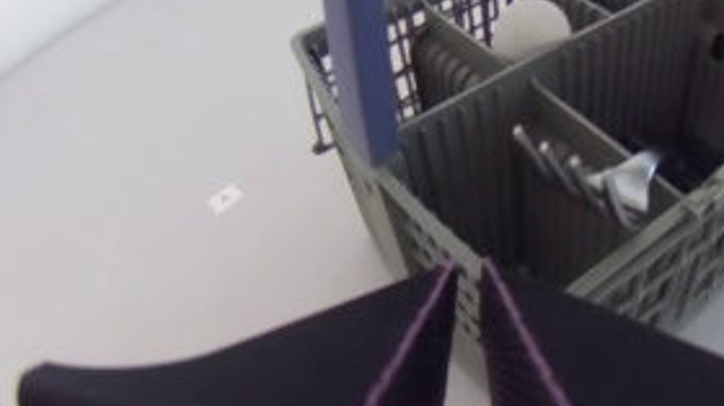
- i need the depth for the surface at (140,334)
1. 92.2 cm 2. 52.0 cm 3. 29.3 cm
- 3
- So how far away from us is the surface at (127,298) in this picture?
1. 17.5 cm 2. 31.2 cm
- 2
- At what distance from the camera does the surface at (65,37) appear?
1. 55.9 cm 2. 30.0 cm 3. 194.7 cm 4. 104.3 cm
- 1
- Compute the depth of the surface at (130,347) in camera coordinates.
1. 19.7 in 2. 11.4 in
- 2
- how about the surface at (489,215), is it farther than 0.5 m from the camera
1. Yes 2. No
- 2
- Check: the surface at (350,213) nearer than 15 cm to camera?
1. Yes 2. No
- 2
